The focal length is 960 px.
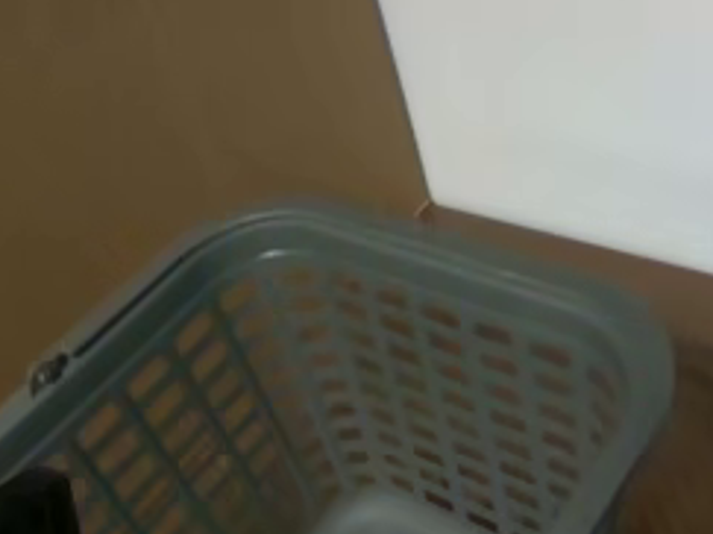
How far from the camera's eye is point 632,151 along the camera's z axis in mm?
784

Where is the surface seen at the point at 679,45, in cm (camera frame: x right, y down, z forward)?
(24.3, -16.6, 68.5)

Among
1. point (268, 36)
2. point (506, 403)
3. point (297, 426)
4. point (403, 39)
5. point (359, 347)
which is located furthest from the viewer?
point (403, 39)

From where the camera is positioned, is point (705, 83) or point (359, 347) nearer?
point (359, 347)

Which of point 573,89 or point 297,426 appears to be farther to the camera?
point 573,89

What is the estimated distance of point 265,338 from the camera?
1.999 ft

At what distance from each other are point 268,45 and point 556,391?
1.282 feet

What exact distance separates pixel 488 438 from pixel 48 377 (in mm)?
249

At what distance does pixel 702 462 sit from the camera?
0.686m

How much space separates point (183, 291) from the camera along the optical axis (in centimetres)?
55.7

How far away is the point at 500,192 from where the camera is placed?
3.021 ft

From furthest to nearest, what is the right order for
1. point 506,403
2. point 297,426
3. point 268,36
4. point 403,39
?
1. point 403,39
2. point 268,36
3. point 297,426
4. point 506,403

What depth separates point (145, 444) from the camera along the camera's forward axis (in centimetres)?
55.8

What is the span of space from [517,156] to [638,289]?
16.4 cm

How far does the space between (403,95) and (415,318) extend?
41.6cm

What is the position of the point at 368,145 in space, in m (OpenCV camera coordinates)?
(0.013, -0.114, 0.889)

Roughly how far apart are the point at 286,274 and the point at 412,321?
3.47 inches

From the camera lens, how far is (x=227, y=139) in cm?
75.0

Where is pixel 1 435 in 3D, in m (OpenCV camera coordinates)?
(-0.166, 0.079, 0.482)

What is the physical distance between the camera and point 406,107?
91.9 cm

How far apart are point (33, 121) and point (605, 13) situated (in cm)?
41.6

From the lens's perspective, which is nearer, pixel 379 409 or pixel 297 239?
pixel 297 239

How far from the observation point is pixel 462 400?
592mm
